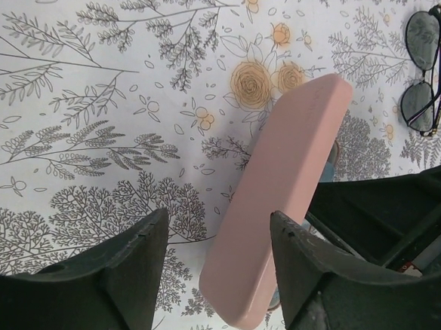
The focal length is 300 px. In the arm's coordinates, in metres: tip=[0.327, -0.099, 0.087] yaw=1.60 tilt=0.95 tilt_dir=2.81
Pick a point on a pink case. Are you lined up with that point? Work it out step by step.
Pink case: at (281, 199)
Where the gripper would land if lowered vertically: (172, 204)
Gap right in the image ≈ 0.040 m
Gap up in the image ≈ 0.008 m
Image right, in the arm's axes = (cos(yaw), sin(yaw)) = (cos(1.60), sin(1.60)) = (-0.029, 1.000)
Image up, in the arm's axes = (-sin(yaw), cos(yaw)) = (-1.000, -0.029)
Move = gap right × image right + gap up × image up = 0.040 × (-0.029, 1.000) + 0.008 × (-1.000, -0.029) = (-0.009, 0.040) m
Goal = tip + move = (0.327, -0.099) + (-0.009, 0.040) = (0.318, -0.059) m
Length of the move = √((-0.009)² + 0.040²) = 0.041 m
Lined up (within 0.02 m)? 0.041 ≥ 0.02, so no
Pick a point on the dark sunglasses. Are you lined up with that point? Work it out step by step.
Dark sunglasses: at (424, 71)
Where the gripper would land if lowered vertically: (172, 204)
Gap right in the image ≈ 0.300 m
Gap up in the image ≈ 0.147 m
Image right, in the arm's axes = (cos(yaw), sin(yaw)) = (cos(1.60), sin(1.60)) = (-0.029, 1.000)
Image up, in the arm's axes = (-sin(yaw), cos(yaw)) = (-1.000, -0.029)
Move = gap right × image right + gap up × image up = 0.300 × (-0.029, 1.000) + 0.147 × (-1.000, -0.029) = (-0.156, 0.296) m
Goal = tip + move = (0.327, -0.099) + (-0.156, 0.296) = (0.171, 0.197) m
Length of the move = √((-0.156)² + 0.296²) = 0.335 m
Lined up (within 0.02 m)? 0.335 ≥ 0.02, so no
